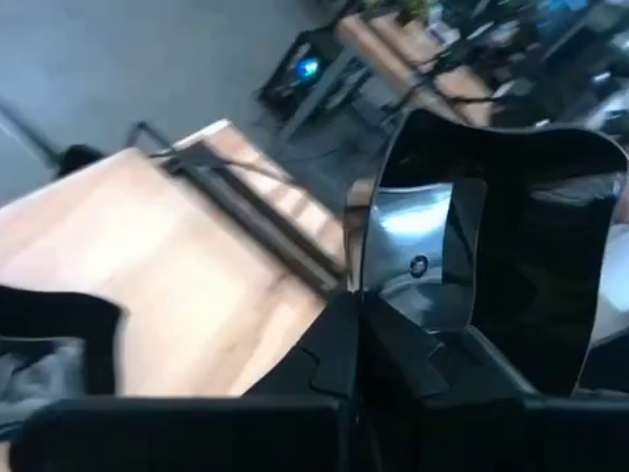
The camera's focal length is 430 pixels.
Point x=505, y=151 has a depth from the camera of 5.3 in.
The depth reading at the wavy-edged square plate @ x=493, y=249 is 5.7 in.
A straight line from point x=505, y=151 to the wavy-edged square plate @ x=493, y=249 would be 1.3 in long.
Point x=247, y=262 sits 16.6 in from the camera.
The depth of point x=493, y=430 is 1.6 in.
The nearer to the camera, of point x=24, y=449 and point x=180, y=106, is point x=24, y=449.
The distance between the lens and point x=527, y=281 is 5.6 in.
